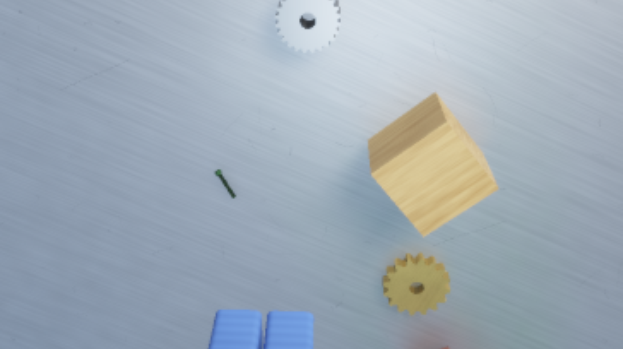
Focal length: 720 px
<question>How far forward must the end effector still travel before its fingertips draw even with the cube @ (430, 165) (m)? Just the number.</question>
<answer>0.247</answer>
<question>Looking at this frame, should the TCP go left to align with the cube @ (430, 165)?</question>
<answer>no</answer>
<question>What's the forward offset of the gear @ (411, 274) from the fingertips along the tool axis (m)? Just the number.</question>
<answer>0.287</answer>
